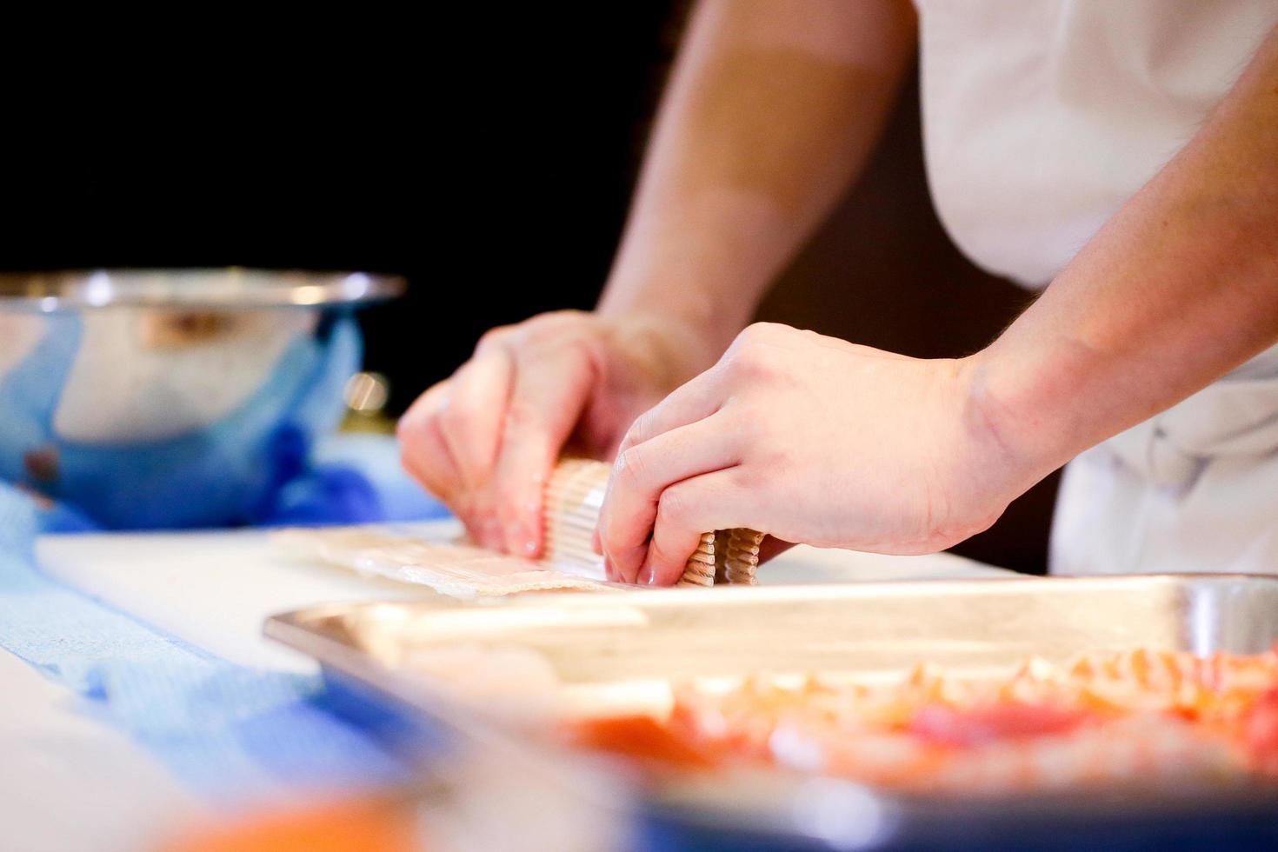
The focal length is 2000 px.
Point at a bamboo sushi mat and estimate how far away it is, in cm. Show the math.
Position in the image: (513, 570)
Edges: (279, 547), (762, 539)
Apparent span = √((762 − 279)² + (547 − 539)²) = 483 px
Real span ≈ 17.0 cm
Distance = focal length × real span / apparent span = 2000 × 17.0 / 483 = 70.4 cm
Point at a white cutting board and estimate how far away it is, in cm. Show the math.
Position in the image: (274, 582)
Edges: (43, 568), (1002, 575)
Apparent span = √((1002 − 43)² + (575 − 568)²) = 959 px
Real span ≈ 34.9 cm
Distance = focal length × real span / apparent span = 2000 × 34.9 / 959 = 72.8 cm
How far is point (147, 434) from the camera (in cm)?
82.9
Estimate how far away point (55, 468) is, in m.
0.842
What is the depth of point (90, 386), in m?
0.816
